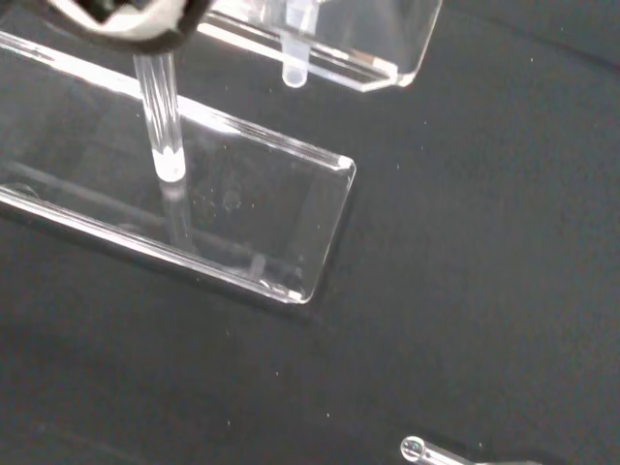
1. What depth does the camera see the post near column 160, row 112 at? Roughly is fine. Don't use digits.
twenty-eight centimetres
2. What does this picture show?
Clear plastic or glass pieces, including rectangular plates and upright rods or tubes, sit on a dark surface, with part of a gripper or other dark object at the top left.
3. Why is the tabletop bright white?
It isn't white; the surface is black or dark grey.
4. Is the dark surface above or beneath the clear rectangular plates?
Beneath
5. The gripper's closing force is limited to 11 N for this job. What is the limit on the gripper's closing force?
11 N
